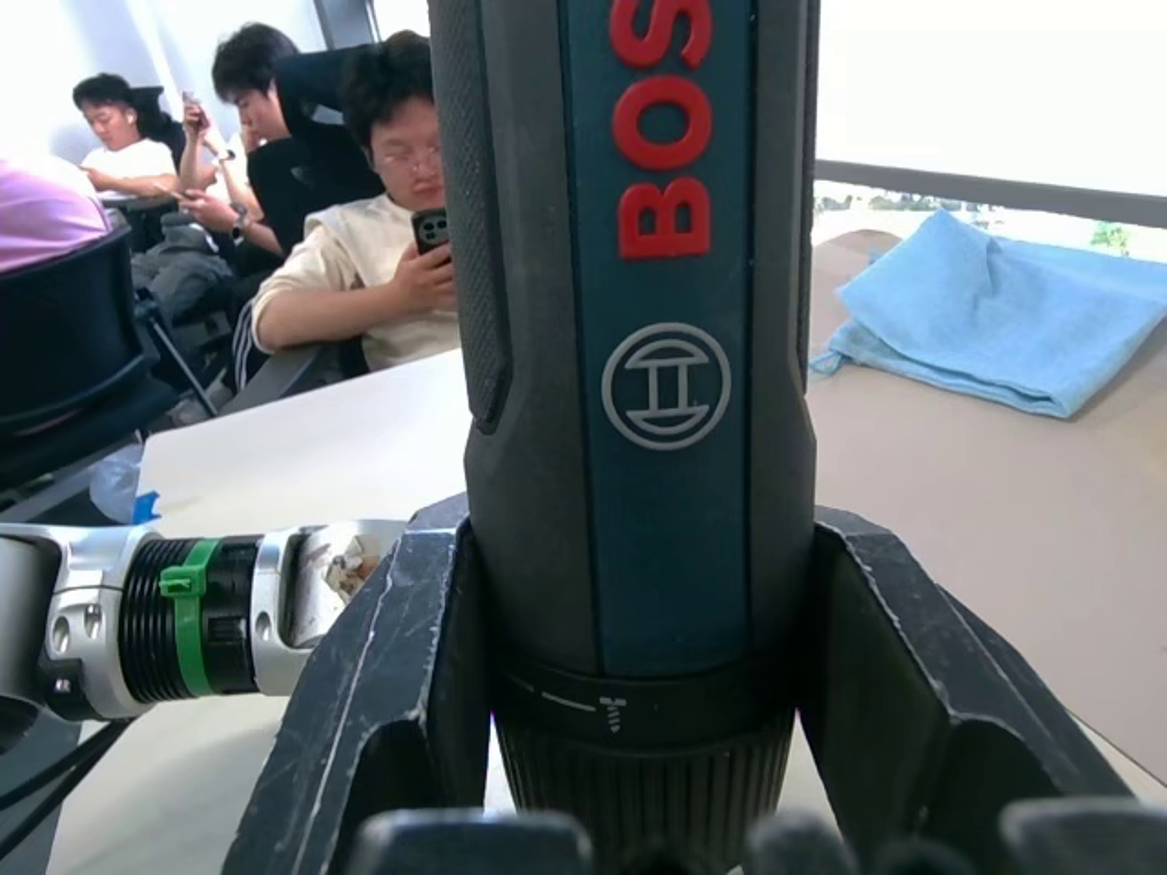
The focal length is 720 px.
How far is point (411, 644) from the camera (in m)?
0.061
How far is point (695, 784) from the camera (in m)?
0.078
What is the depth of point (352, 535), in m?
0.274
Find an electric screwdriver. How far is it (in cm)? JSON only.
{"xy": [629, 137], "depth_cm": 5.9}
